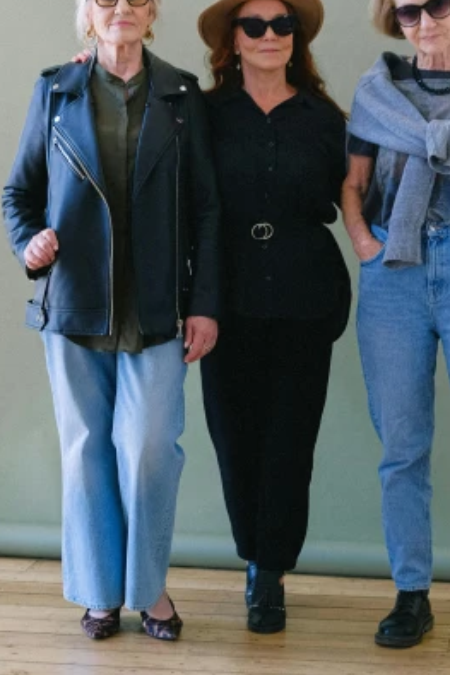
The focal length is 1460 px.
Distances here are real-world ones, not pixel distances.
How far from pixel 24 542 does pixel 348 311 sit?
4.21 ft

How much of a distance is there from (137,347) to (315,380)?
435mm

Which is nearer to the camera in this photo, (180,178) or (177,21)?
(180,178)

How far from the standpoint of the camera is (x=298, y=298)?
130 inches

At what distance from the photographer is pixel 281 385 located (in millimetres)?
3373

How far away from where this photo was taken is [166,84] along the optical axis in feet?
10.8

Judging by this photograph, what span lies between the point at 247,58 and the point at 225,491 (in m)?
1.02

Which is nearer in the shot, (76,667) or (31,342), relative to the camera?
(76,667)

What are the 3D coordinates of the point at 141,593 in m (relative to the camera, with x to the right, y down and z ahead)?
(-0.19, 0.58, 3.37)

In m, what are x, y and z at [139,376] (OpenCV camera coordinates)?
(-0.19, 0.09, 3.29)

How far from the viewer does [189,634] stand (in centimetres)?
345

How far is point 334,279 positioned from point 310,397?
28cm

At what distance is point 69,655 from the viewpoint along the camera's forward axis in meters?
3.32

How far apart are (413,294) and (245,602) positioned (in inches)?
36.7

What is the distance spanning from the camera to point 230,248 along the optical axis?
11.0ft

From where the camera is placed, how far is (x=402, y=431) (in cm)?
330

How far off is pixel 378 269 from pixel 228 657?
93 cm

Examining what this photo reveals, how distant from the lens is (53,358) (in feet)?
11.0

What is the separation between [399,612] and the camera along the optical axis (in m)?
3.40

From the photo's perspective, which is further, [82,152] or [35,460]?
[35,460]

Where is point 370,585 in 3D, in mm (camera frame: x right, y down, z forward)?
(383, 653, 3905)
